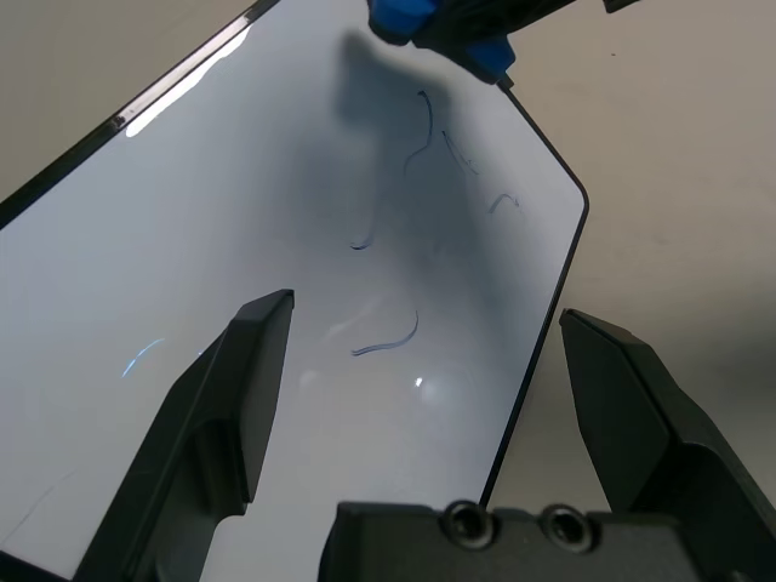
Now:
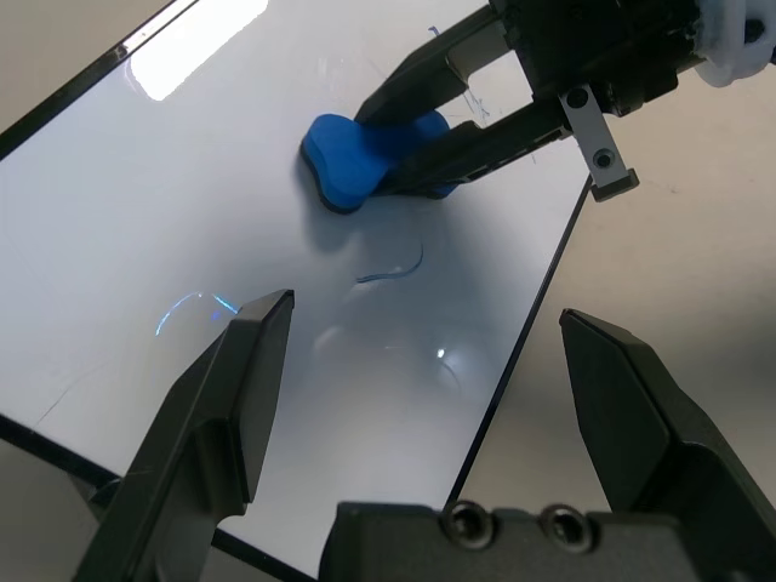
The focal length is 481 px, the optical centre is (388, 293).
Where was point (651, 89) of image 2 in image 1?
moved
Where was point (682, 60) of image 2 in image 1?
moved
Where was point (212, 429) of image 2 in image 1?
on the gripper
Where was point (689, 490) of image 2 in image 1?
on the gripper
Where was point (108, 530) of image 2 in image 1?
on the gripper
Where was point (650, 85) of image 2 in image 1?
moved
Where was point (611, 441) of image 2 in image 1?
on the gripper
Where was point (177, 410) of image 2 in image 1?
on the gripper
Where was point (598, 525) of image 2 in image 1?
on the gripper
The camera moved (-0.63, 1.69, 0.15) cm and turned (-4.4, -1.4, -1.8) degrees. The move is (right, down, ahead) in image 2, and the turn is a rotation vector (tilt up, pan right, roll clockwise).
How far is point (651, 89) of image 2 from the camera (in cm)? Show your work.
Same point in image 1: it moved, so can't triangulate
Depth by eye: about 14.8 cm
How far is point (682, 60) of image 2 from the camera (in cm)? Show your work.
Same point in image 1: it moved, so can't triangulate
Depth by eye: about 14.0 cm
